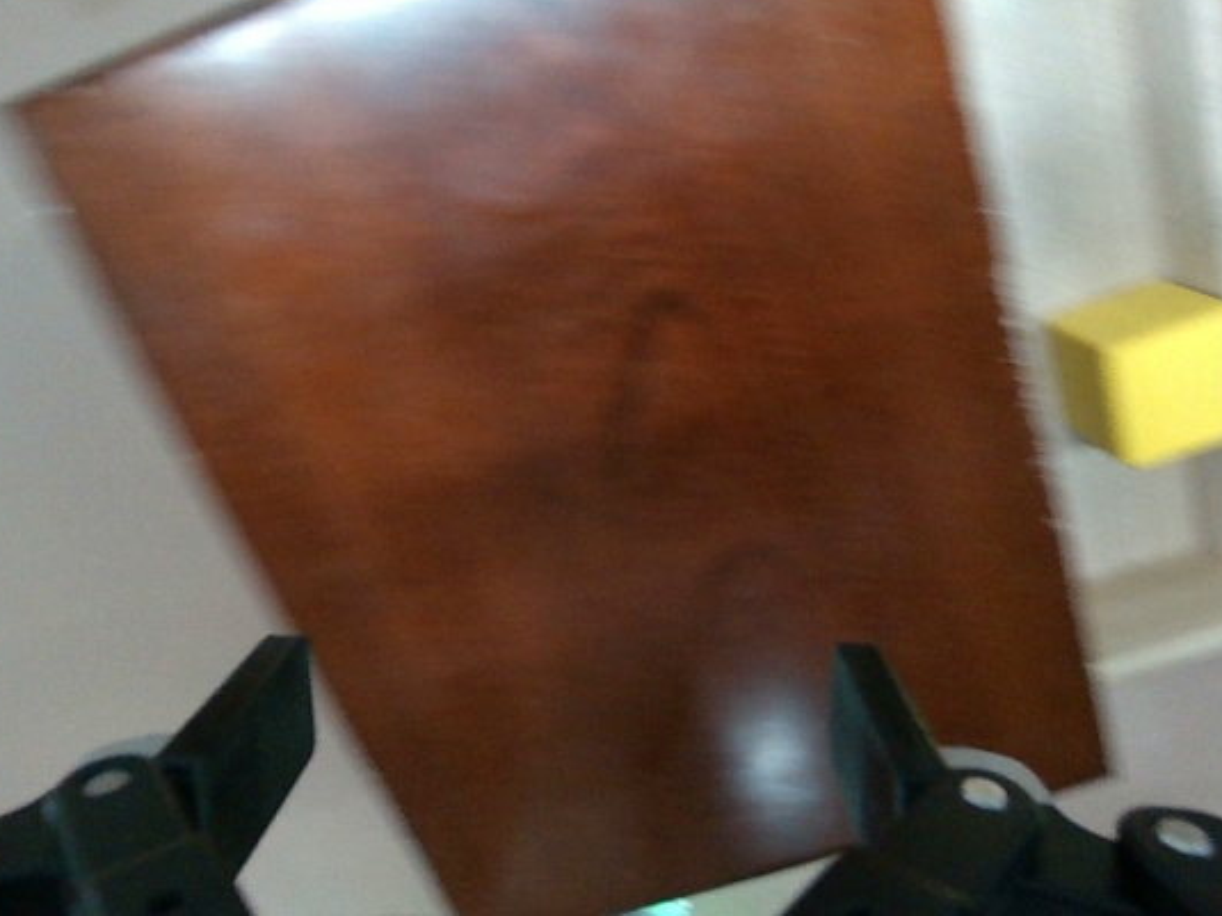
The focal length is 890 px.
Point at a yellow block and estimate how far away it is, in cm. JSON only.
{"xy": [1159, 357], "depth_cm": 31.0}
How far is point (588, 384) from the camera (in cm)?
27.0
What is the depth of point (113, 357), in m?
0.486
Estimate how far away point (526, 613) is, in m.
0.296
